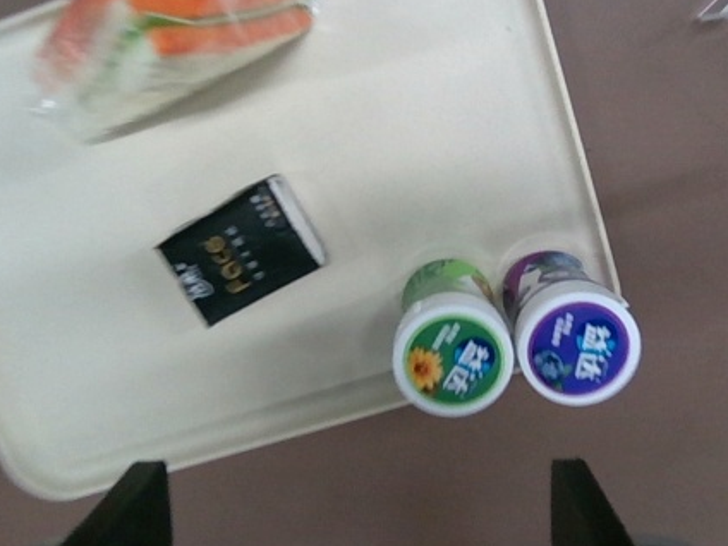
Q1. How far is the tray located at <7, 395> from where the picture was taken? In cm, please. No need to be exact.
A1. 43

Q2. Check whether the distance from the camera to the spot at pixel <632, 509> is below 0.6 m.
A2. Yes

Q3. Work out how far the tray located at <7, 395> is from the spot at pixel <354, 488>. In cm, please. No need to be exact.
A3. 22

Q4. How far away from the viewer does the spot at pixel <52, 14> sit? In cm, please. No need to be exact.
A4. 36

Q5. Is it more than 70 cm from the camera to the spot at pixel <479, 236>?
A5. No

